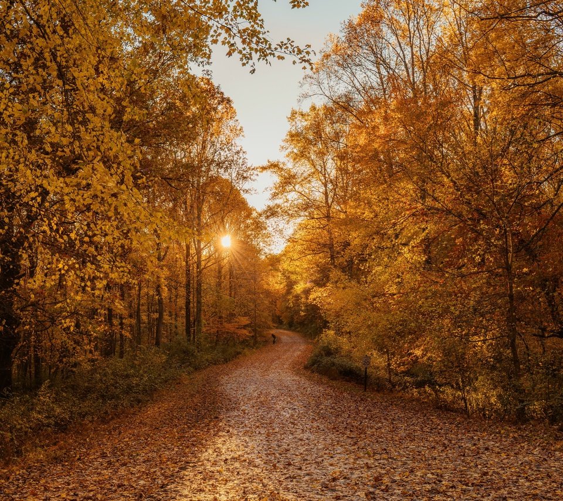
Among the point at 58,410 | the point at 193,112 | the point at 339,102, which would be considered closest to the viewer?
the point at 58,410

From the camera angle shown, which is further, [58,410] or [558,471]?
[58,410]

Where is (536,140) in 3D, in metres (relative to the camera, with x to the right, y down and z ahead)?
(5.44, -2.35, 8.32)

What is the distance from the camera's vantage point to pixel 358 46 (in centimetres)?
1647

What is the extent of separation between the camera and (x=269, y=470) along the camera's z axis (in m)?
6.53

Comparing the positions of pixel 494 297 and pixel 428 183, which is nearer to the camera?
pixel 494 297

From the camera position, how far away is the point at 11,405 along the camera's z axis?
8.56 meters

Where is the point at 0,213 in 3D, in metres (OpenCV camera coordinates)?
(-3.82, -0.51, 5.30)

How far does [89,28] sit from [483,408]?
1127 centimetres

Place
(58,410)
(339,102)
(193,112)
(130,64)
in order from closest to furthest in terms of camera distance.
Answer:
(130,64)
(58,410)
(193,112)
(339,102)

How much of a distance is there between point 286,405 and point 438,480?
21.6 feet

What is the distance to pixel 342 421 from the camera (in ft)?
31.8

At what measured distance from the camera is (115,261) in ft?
21.3

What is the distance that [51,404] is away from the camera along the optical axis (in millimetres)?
9234

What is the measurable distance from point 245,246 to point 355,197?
54.8 feet

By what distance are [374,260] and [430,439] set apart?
6263 mm

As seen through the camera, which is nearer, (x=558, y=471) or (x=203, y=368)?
(x=558, y=471)

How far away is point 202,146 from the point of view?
70.2 ft

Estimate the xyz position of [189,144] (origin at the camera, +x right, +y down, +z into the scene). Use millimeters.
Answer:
(-2920, -3365, 12320)

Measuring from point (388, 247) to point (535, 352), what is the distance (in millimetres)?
4876

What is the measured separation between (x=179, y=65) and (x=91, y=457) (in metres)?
7.05

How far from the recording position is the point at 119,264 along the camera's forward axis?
18.7ft

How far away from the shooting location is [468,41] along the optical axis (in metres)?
9.91
